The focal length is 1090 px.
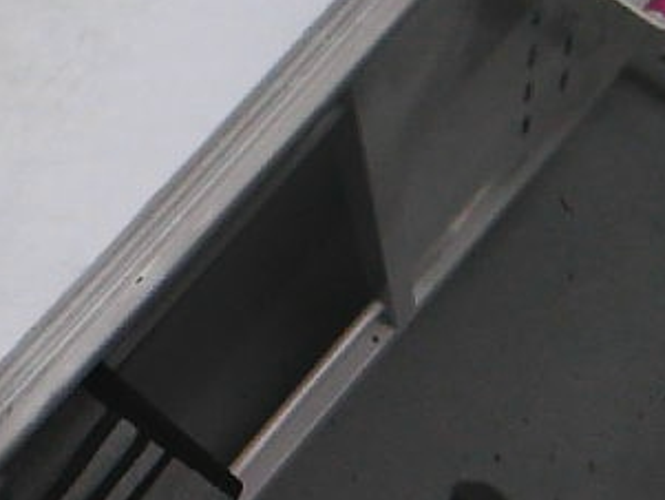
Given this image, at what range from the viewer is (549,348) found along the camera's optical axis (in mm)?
1112

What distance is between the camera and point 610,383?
1.09 metres

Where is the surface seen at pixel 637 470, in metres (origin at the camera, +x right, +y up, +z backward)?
(0.283, -0.206, -1.060)

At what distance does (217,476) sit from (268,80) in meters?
0.34

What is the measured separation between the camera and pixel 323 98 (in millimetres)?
309

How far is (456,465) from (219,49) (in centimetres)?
84.3

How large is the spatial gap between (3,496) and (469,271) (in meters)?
1.06

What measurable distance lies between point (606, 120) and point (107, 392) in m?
0.88

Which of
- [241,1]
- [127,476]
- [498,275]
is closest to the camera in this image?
[241,1]

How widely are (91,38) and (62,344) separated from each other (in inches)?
3.16

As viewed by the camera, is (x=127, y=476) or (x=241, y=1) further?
(x=127, y=476)

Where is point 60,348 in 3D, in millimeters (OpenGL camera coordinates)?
(-72, -26, -284)

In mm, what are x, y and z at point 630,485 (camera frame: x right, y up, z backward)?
(276, -220, -1055)

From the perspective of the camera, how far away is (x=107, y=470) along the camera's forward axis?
44.7 cm

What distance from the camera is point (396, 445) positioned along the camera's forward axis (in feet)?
3.58

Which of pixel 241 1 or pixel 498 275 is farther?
pixel 498 275

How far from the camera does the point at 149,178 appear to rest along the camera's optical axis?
0.950ft

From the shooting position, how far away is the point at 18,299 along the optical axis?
10.92 inches

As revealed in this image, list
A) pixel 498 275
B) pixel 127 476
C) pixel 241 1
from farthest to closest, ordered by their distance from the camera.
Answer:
pixel 498 275
pixel 127 476
pixel 241 1

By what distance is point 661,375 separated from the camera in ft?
3.58

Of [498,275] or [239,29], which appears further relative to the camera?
[498,275]

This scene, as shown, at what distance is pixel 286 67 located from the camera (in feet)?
0.99

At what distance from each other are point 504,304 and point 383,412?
6.57 inches
